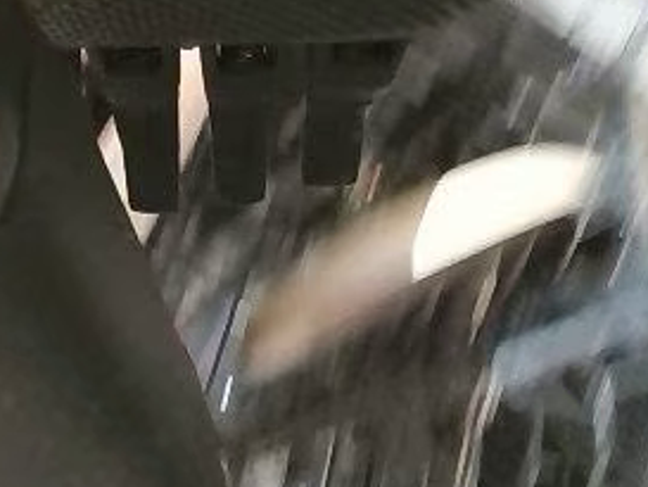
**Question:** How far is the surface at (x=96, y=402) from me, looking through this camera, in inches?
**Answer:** About 2.7 inches

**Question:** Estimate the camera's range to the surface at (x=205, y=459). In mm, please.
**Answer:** About 85 millimetres

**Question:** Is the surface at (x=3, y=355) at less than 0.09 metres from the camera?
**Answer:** Yes

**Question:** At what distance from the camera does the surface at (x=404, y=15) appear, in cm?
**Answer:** About 7.2 centimetres

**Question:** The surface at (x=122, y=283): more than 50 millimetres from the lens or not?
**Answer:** Yes

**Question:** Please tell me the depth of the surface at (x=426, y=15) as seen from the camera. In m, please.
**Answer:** About 0.073 metres

